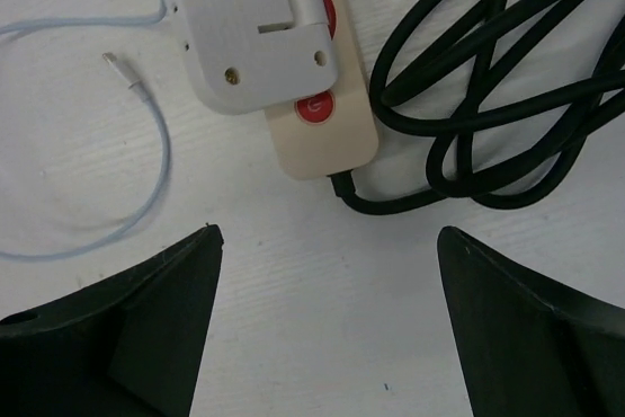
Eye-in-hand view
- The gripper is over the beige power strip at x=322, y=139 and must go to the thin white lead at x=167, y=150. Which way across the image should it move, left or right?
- Left.
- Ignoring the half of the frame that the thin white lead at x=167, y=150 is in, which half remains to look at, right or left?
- Right.
